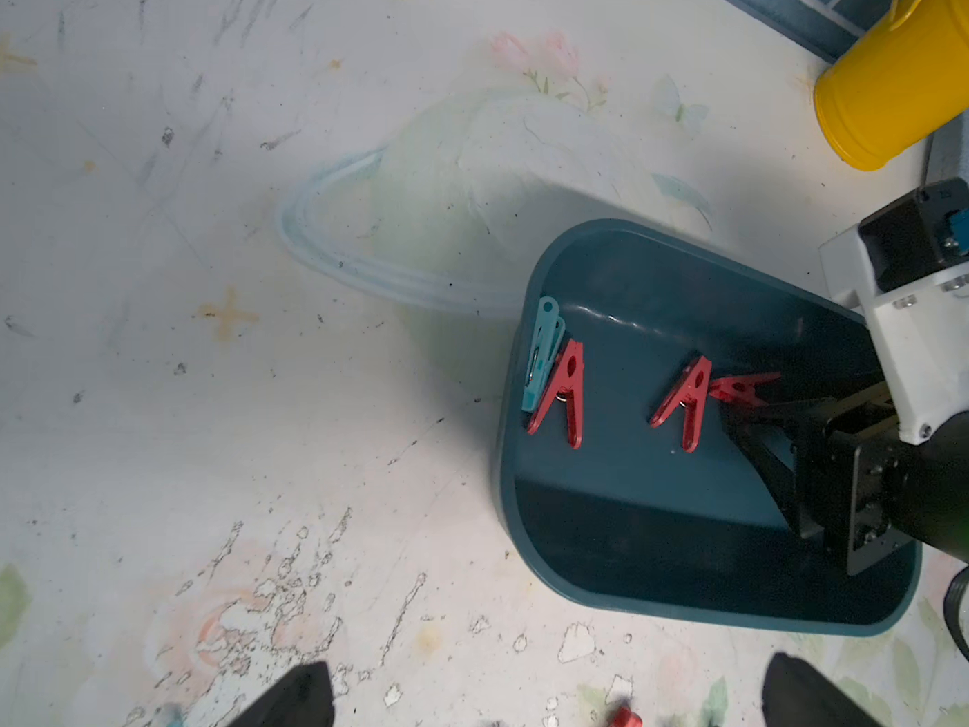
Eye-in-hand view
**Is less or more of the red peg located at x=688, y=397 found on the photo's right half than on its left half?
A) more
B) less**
A

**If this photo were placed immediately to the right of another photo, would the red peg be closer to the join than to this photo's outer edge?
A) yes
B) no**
B

